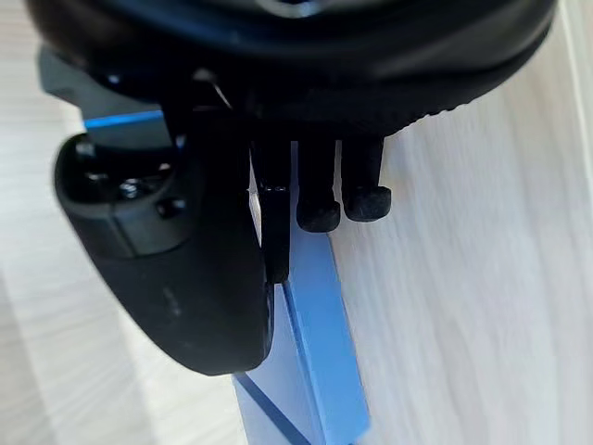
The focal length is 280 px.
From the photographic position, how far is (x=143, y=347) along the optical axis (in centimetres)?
30.6

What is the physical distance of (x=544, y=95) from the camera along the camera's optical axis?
0.256 ft

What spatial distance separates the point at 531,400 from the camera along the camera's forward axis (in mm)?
102

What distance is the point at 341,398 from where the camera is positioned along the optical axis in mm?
156

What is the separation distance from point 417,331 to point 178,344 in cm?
10.9

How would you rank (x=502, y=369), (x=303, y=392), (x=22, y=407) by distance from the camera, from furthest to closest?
1. (x=22, y=407)
2. (x=303, y=392)
3. (x=502, y=369)

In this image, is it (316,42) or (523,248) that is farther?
(523,248)

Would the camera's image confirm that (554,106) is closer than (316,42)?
No

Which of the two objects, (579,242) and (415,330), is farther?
(415,330)

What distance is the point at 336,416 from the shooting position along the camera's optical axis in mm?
155

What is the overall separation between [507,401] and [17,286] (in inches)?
15.18

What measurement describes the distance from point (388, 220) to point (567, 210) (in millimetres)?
59

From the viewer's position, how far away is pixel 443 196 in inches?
4.19

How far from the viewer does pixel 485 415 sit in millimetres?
118

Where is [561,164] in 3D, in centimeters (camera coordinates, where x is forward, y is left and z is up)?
(8.0, -7.5, 1.7)

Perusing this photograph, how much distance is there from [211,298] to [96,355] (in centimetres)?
32.1

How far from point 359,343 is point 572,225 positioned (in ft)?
0.372

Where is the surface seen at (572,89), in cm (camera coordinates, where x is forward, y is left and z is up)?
(7.4, -7.3, 3.7)

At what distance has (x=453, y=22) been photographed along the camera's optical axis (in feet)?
0.135

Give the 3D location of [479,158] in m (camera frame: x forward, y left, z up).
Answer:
(0.094, -0.060, 0.022)

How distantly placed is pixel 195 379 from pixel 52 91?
1.148 feet

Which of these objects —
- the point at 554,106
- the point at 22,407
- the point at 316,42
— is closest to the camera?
the point at 316,42

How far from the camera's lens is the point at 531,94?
0.080 metres
